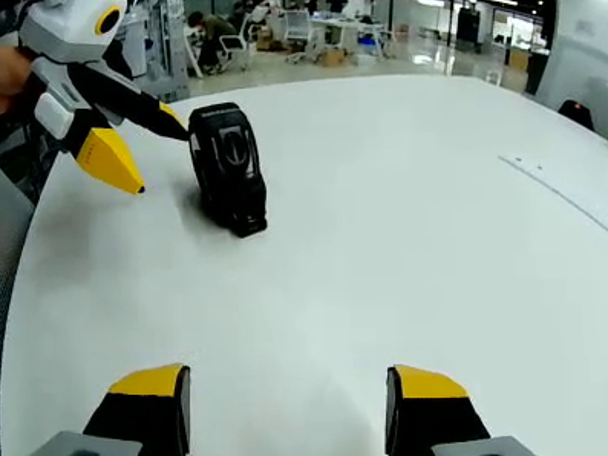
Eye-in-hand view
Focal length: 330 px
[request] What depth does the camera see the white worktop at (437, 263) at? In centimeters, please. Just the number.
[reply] 22.9
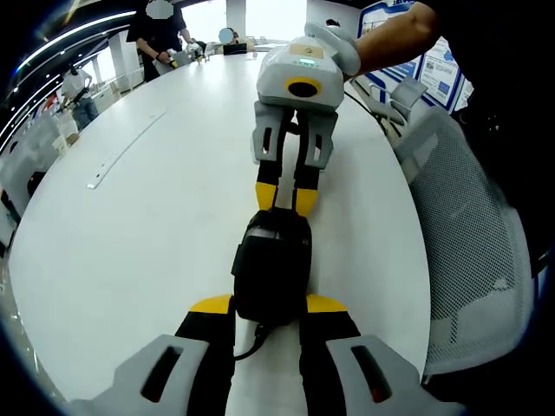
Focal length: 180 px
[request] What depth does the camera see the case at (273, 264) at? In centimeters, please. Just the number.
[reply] 9.7
